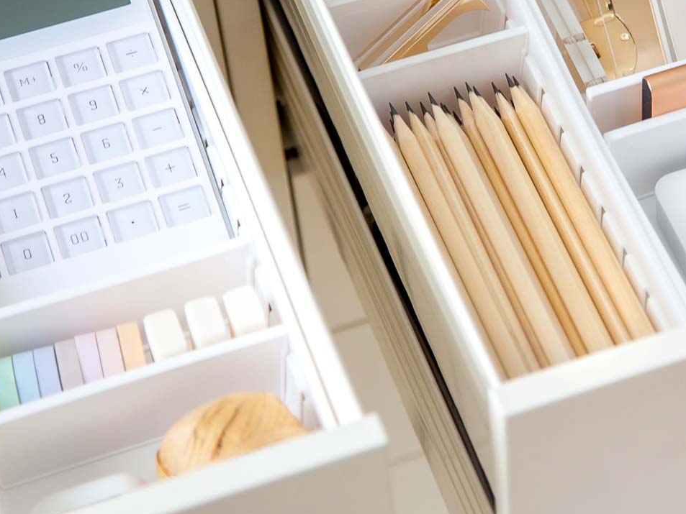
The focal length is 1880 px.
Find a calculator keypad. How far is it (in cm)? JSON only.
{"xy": [55, 160], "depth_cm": 79.1}
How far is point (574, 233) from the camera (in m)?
0.798
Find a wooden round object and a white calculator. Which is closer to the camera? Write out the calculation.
Wooden round object: at (225, 430), depth: about 68.2 cm
White calculator: at (32, 103), depth: about 79.9 cm
Depths: 68.2 < 79.9
Answer: wooden round object
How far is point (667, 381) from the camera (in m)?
0.677
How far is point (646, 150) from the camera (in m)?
0.830
